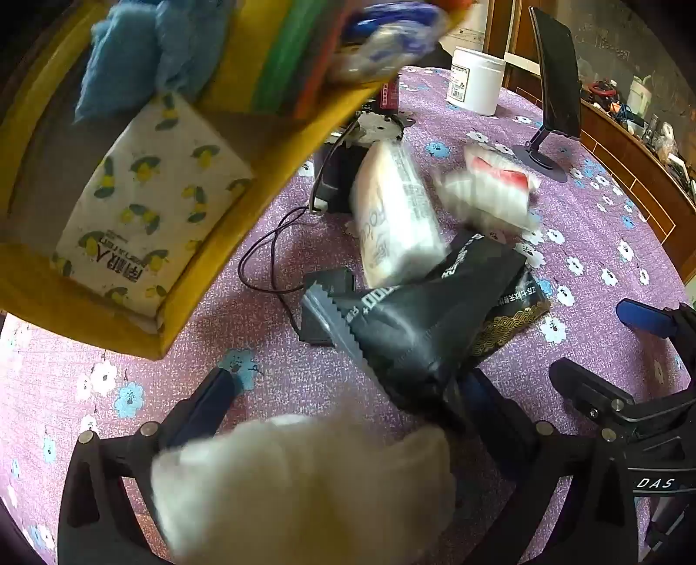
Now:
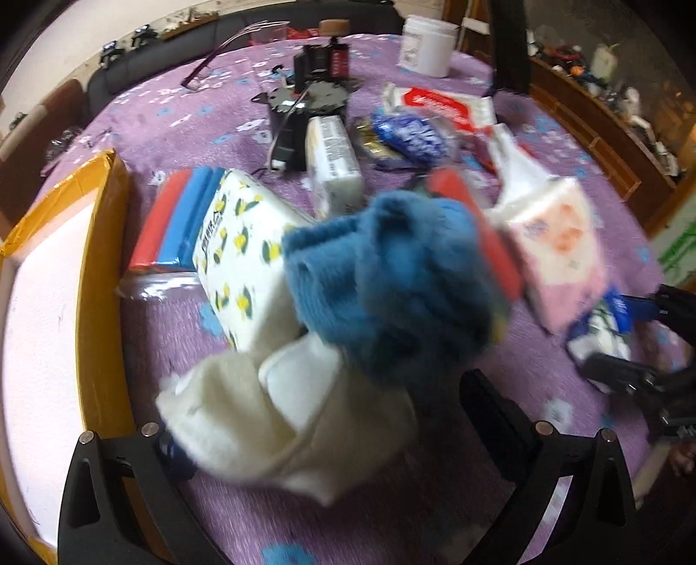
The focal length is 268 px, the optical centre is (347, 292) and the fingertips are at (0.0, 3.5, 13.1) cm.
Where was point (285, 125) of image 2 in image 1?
[331, 159]
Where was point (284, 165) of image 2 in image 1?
[326, 205]
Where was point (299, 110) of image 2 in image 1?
[348, 142]
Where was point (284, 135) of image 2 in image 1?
[329, 170]
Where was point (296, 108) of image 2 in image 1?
[344, 140]
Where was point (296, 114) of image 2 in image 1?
[344, 147]
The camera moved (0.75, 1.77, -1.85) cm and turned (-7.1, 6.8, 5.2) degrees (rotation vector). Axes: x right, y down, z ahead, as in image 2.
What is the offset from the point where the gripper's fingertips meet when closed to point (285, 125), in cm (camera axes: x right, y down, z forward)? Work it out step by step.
Match in image 1: (331, 159)
Lens distortion: too large to triangulate
Depth ≈ 14.9 cm
Right of the camera ≈ -4.1 cm
Down from the camera ≈ -11.0 cm
From the fingertips = (right, down, depth) − fingertips = (-4.1, -11.0, 14.9) − (0.0, 3.5, 13.1) = (-4.1, -14.5, 1.8) cm
Between the fingers? no
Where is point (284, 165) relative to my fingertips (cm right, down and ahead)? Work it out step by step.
Match in image 1: (326, 205)
Lens distortion: too large to triangulate
Depth ≈ 16.9 cm
Right of the camera ≈ -4.4 cm
Down from the camera ≈ -8.9 cm
From the fingertips = (right, down, depth) − fingertips = (-4.4, -8.9, 16.9) − (0.0, 3.5, 13.1) = (-4.4, -12.4, 3.8) cm
Between the fingers? no
